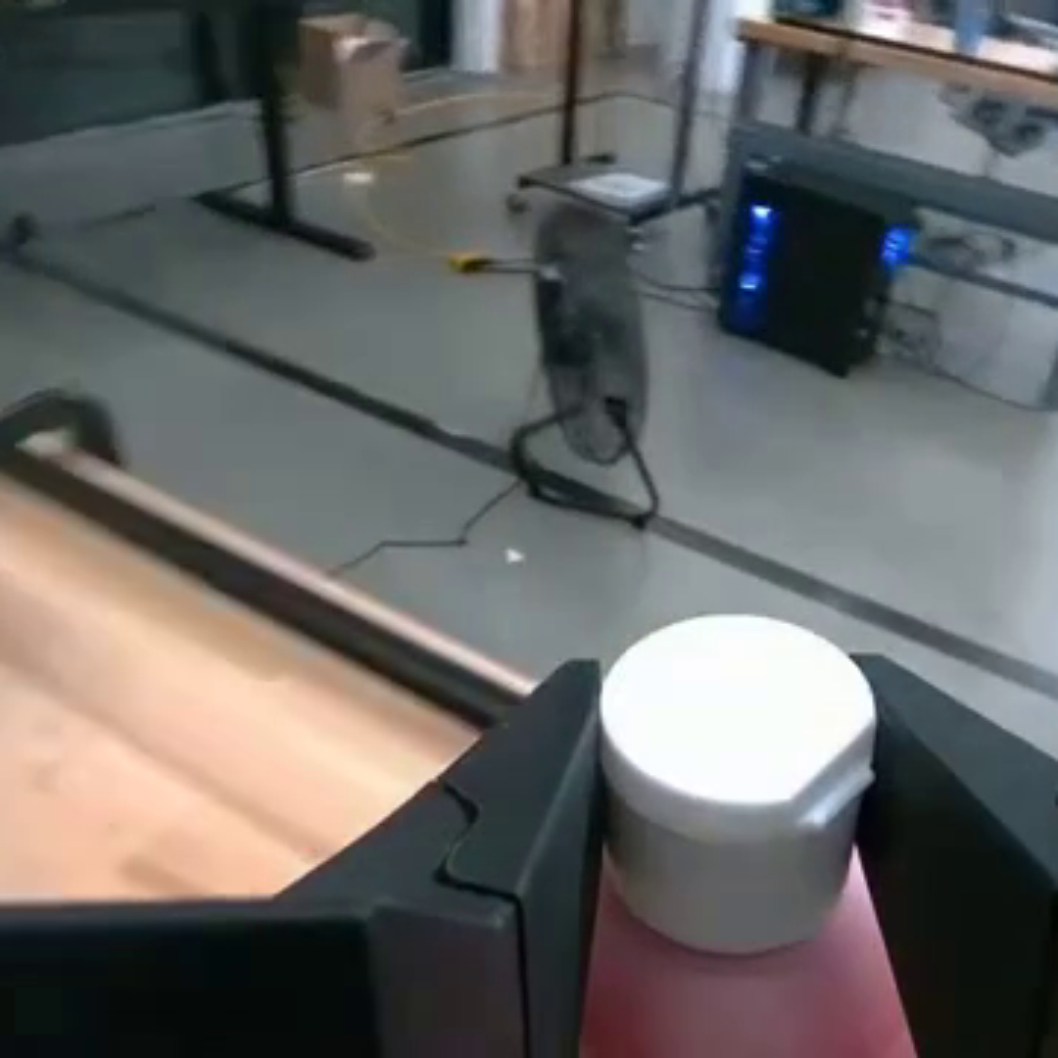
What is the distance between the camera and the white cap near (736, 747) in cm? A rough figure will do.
Roughly 9 cm
